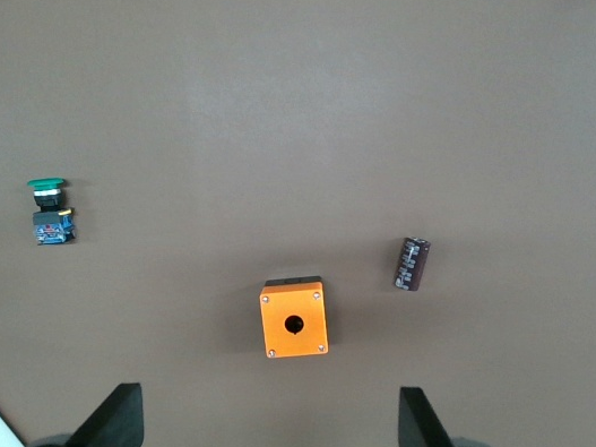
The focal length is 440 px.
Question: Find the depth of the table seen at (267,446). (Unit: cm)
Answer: 59.4 cm

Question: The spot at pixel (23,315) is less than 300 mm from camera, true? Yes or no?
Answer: No

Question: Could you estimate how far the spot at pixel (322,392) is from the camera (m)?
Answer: 0.580 m

